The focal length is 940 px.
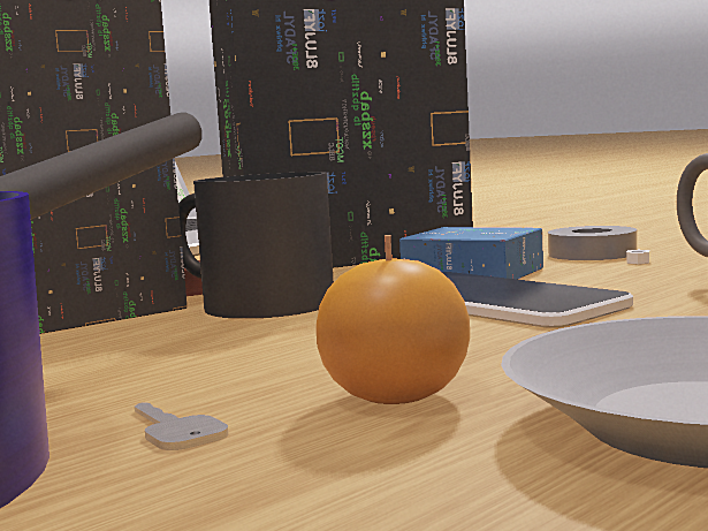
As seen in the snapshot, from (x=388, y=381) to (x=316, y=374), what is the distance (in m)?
0.082

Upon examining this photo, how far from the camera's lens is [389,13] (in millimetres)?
759

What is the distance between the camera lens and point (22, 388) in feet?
1.006

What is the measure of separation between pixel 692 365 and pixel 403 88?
1.458 ft

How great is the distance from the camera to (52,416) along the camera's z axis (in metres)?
0.391

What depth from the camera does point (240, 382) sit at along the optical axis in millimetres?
426

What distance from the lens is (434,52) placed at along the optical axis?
780 millimetres

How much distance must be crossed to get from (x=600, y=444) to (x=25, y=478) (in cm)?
19.2

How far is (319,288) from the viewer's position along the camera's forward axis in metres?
0.588

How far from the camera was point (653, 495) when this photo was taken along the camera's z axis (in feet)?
0.899

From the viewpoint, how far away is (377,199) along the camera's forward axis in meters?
0.772

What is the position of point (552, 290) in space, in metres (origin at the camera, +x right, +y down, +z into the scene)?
(0.119, 0.015, 0.562)

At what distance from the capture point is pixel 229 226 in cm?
56.8

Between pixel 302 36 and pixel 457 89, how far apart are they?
0.145m

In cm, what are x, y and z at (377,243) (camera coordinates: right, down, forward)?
(1.9, -1.8, 77.6)

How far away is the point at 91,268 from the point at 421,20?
355 millimetres

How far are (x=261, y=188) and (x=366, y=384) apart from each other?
0.752 feet

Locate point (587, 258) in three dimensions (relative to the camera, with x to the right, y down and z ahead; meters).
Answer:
(0.180, -0.005, 0.724)
